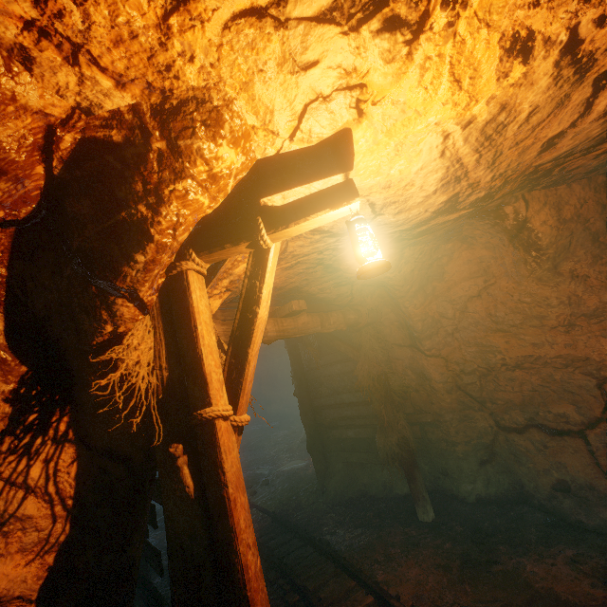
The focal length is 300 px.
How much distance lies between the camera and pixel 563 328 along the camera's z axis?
4.27m

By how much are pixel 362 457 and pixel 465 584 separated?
118 inches

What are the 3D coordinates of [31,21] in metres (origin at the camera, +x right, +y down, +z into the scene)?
(-0.94, -0.98, 1.05)

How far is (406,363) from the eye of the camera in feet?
20.2

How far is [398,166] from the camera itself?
2.43 m

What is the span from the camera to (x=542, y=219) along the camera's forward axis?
400 cm

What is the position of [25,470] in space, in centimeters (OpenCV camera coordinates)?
(-163, 98, 178)

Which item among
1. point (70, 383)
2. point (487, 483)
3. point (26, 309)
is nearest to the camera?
point (26, 309)

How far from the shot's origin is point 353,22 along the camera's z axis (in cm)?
142

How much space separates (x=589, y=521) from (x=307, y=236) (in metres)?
5.59

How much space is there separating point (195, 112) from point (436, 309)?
5077 mm

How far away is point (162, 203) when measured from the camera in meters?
1.77

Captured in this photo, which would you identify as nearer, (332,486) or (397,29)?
(397,29)

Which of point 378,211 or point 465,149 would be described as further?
point 378,211

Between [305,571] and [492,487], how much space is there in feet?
11.8

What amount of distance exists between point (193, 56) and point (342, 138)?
3.48 ft

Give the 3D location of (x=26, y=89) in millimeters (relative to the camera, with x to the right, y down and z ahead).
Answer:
(-1128, -870, 1234)

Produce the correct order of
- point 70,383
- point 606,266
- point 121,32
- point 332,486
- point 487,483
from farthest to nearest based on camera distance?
1. point 332,486
2. point 487,483
3. point 606,266
4. point 70,383
5. point 121,32

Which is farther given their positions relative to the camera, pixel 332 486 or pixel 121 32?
pixel 332 486

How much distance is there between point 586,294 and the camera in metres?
4.07

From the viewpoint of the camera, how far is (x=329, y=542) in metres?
5.49

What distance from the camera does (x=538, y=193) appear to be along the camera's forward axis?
4.00m

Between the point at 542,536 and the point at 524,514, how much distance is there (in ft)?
1.67
